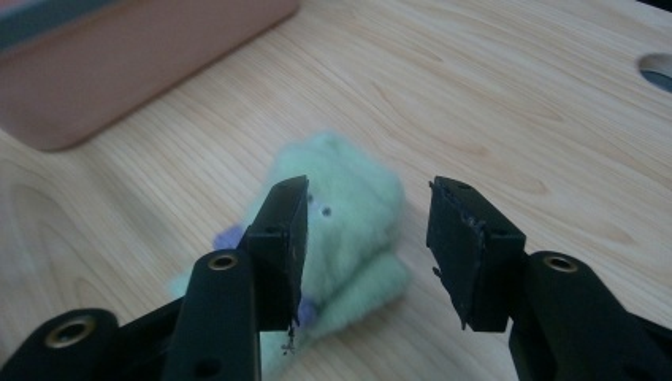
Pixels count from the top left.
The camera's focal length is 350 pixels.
Roughly how far is the spot at x=460, y=211 from the spot at x=292, y=338 in the actual scene?
1. 2 cm
2. 11 cm
3. 7 cm
4. 4 cm
2.
The spot at x=227, y=27 — depth?
1. 46 cm
2. 27 cm
2.
Which is further into the scene, the spot at x=563, y=202 or the spot at x=565, y=64?
1. the spot at x=565, y=64
2. the spot at x=563, y=202
1.
How much distance separates the camera from the spot at x=631, y=224?
1. 29 cm
2. 9 cm
3. 20 cm
4. 13 cm
3.
Tell me the distance from the camera to the spot at x=511, y=284.
1. 23 cm
2. 16 cm
3. 11 cm
4. 7 cm
4.
Tell me the distance from the viewpoint to the spot at x=460, y=211.
1. 8 cm
2. 2 cm
3. 15 cm
4. 4 cm
1.
The spot at x=292, y=338 — depth?
1. 34 cm
2. 16 cm
3. 8 cm
2.
Give the 3D distance separating the spot at x=511, y=284 and the spot at x=631, y=224.
1. 10 cm
2. 18 cm
3. 32 cm
2.
